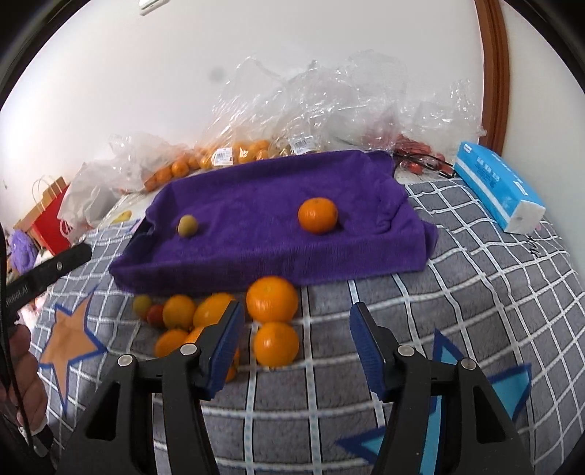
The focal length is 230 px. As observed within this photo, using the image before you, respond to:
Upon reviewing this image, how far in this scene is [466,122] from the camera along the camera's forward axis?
0.989 ft

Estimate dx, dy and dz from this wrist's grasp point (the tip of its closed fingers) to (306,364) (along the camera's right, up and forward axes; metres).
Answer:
(0.006, -0.045, 0.017)

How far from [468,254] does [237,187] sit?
12.81 inches

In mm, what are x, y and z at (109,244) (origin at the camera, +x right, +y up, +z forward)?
(-329, 9, 295)

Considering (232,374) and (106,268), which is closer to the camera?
(232,374)

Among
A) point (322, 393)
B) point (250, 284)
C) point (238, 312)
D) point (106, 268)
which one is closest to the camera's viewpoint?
point (238, 312)

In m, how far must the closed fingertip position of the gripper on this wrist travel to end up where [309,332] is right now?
0.046

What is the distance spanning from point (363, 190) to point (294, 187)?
98mm

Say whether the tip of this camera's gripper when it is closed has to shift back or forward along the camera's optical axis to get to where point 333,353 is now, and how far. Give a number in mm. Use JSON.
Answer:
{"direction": "forward", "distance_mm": 20}

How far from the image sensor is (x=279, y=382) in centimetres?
13.8

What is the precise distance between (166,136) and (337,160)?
44.5 centimetres

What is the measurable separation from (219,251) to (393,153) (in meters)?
0.315

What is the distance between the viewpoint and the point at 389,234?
180 mm

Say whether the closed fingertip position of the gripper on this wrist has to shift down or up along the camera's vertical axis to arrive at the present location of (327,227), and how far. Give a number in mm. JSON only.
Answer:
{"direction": "up", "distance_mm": 59}

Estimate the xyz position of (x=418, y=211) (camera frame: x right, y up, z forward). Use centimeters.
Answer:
(14.8, 4.6, 24.3)

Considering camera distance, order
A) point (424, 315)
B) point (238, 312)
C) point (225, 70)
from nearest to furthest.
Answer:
point (238, 312), point (424, 315), point (225, 70)

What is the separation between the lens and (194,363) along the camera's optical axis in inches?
2.62

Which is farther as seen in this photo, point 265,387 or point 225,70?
point 225,70

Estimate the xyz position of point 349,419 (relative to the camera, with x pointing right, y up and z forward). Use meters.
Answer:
(0.033, -0.107, 0.109)

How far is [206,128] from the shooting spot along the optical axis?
401 millimetres

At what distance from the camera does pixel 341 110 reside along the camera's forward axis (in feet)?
1.002

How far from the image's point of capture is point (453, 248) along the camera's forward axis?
19.0 cm

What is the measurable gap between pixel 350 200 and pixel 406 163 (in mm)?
153

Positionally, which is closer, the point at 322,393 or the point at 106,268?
the point at 322,393

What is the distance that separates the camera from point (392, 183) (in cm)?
22.7

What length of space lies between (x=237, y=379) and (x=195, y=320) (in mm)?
58

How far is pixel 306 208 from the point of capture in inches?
9.06
